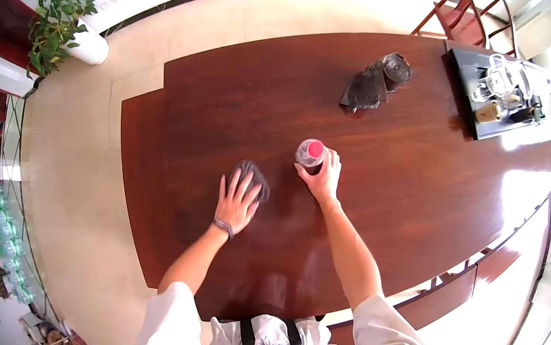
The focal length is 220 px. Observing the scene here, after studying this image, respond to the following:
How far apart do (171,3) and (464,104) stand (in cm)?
213.8

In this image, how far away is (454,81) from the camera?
1.936ft

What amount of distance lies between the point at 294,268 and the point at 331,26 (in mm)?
1566

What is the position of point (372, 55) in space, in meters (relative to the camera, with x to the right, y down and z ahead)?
(0.318, -0.371, 0.597)

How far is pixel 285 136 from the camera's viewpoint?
1.984ft

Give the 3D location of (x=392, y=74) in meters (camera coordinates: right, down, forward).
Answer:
(0.281, -0.227, 0.438)

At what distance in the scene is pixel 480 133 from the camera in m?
0.536

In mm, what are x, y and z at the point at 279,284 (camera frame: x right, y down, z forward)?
(15, 405, 729)

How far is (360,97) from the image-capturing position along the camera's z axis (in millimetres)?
534

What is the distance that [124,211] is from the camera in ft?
5.228

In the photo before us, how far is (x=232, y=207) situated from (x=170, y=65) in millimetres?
492

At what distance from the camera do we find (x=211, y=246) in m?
0.481

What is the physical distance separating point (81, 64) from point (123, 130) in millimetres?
1493

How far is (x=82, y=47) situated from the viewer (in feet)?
3.627

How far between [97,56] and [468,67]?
8.234 feet

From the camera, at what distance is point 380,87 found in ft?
1.551

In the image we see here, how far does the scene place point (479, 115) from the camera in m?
0.530
